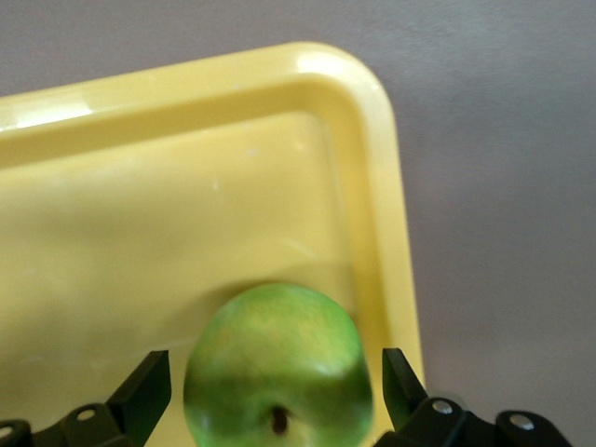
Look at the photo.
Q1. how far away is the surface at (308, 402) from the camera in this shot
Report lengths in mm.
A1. I'd say 130 millimetres.

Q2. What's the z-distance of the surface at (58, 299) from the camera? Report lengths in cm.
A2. Roughly 18.2 centimetres.

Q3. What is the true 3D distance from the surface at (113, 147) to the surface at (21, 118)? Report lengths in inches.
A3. That's roughly 1.4 inches.

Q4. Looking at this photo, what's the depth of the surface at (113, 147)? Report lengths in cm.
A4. Estimated at 16.6 centimetres.

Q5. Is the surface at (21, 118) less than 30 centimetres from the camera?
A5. Yes

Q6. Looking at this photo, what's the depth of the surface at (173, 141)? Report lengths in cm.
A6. 16.9 centimetres.

